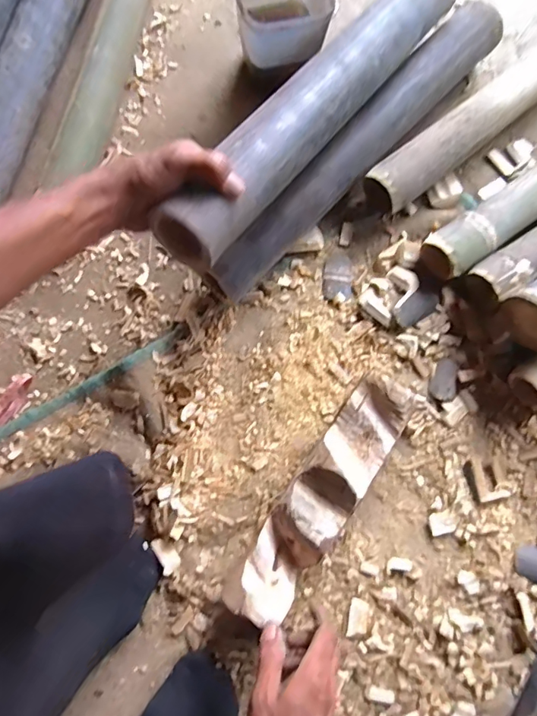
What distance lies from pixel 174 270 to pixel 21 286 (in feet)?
0.859

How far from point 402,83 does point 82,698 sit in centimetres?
79.7

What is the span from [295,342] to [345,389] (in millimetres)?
86

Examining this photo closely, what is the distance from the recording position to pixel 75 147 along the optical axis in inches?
23.80

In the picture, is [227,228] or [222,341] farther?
[222,341]

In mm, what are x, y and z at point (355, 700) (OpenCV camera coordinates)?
(95, 375, 526)

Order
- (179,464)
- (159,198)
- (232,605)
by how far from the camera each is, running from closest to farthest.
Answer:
(159,198)
(232,605)
(179,464)

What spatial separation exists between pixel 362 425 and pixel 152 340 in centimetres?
28.2

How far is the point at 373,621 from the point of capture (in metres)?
0.543

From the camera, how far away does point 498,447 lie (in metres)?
0.582

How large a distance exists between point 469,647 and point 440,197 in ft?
1.784

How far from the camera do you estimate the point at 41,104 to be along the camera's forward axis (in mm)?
630

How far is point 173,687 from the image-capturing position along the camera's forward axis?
0.514 metres

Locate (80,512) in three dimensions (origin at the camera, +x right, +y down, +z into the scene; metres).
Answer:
(-0.123, 0.100, 0.310)

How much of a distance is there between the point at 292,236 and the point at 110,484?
36.5 centimetres

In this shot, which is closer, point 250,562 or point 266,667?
point 266,667

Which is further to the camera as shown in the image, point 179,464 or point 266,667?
point 179,464

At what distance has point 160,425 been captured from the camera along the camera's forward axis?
22.58 inches

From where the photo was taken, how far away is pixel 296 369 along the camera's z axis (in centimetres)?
59.8

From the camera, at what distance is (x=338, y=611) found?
54.4 cm

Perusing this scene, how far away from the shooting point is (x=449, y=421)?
58.2cm

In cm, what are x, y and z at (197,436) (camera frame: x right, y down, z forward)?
(-8.5, 9.4, 57.4)

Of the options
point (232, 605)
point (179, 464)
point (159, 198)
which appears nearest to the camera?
point (159, 198)
